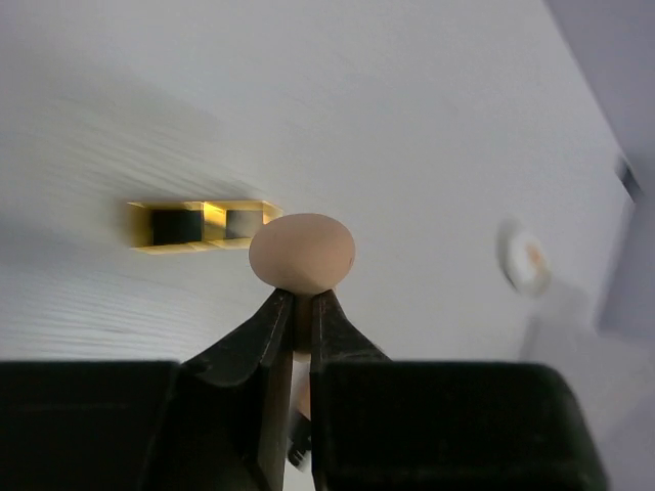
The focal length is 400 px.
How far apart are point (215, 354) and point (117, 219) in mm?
142

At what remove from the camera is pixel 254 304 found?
25.4 centimetres

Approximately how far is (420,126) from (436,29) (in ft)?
0.243

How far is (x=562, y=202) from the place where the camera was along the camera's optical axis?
512 mm

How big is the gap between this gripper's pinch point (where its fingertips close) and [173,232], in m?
0.099

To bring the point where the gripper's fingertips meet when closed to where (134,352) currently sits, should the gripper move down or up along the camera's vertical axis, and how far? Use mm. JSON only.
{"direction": "down", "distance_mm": 38}

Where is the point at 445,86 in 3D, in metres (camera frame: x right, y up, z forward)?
(0.103, 0.133, 0.327)

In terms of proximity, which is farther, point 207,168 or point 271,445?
point 207,168

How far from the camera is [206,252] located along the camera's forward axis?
0.747 feet

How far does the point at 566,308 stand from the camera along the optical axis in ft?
1.941

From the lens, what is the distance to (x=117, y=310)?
20.4 cm

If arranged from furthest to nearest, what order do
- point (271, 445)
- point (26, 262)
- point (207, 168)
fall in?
point (207, 168), point (26, 262), point (271, 445)

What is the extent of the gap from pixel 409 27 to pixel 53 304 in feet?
0.941

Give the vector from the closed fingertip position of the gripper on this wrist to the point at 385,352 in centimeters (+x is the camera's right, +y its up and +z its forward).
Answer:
(6.2, -7.2, 19.6)

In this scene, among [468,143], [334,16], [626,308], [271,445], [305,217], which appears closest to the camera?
[271,445]

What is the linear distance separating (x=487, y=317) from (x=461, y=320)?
53 mm

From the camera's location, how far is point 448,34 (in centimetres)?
31.7

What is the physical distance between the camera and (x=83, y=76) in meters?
0.176

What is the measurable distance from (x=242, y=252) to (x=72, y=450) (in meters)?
0.214

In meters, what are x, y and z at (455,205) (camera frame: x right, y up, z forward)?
(0.125, 0.040, 0.368)

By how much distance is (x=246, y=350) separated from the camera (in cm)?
8.5

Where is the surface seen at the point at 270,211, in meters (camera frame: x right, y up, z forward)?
(-0.030, 0.023, 0.248)

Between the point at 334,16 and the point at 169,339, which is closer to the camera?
the point at 169,339

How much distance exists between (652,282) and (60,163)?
94.3cm

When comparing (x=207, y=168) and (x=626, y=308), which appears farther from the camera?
(x=626, y=308)

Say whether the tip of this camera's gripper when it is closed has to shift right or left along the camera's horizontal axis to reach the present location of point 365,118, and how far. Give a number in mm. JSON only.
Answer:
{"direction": "right", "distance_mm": 38}

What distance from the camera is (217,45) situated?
20.9 cm
